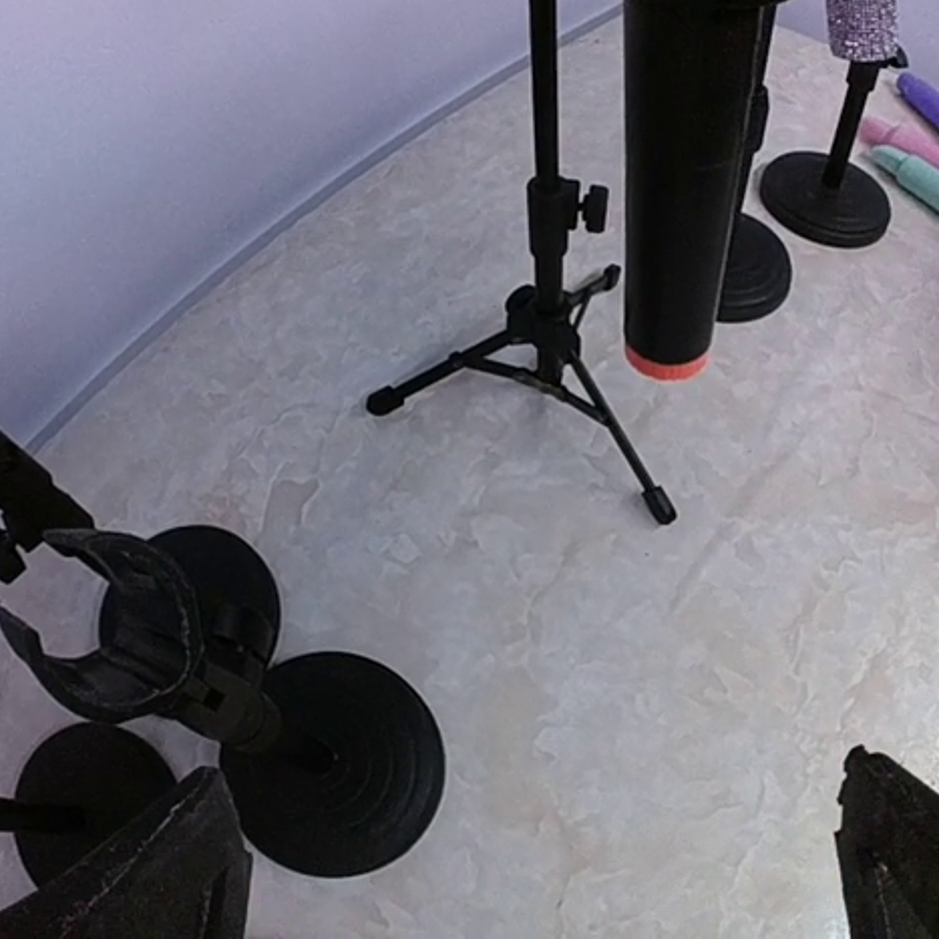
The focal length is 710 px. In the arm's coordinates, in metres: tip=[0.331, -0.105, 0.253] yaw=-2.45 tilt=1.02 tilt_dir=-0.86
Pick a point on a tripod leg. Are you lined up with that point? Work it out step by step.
Tripod leg: at (656, 497)
Spot straight below the gripper: (564, 844)
Offset right in the image ≈ 0.057 m
Offset up in the image ≈ 0.175 m
Image right, in the arm's axes = (cos(yaw), sin(yaw)) = (cos(-2.45), sin(-2.45)) = (-0.770, -0.638)
Image up, in the arm's axes = (-sin(yaw), cos(yaw)) = (0.638, -0.770)
Move = offset right × image right + offset up × image up = 0.057 × (-0.770, -0.638) + 0.175 × (0.638, -0.770) = (0.068, -0.171) m
Goal = tip + move = (0.331, -0.105) + (0.068, -0.171) = (0.399, -0.276) m
Distance to move = √(0.068² + (-0.171)²) = 0.184 m
Lined up (within 0.02 m)? 0.184 ≥ 0.02, so no
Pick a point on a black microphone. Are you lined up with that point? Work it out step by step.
Black microphone: at (692, 25)
Spot straight below the gripper: (564, 844)
Offset right in the image ≈ 0.044 m
Offset up in the image ≈ 0.160 m
Image right, in the arm's axes = (cos(yaw), sin(yaw)) = (cos(-2.45), sin(-2.45)) = (-0.770, -0.638)
Image up, in the arm's axes = (-sin(yaw), cos(yaw)) = (0.638, -0.770)
Move = offset right × image right + offset up × image up = 0.044 × (-0.770, -0.638) + 0.160 × (0.638, -0.770) = (0.068, -0.151) m
Goal = tip + move = (0.331, -0.105) + (0.068, -0.151) = (0.399, -0.256) m
Distance to move = √(0.068² + (-0.151)²) = 0.166 m
Lined up (within 0.02 m)? 0.166 ≥ 0.02, so no
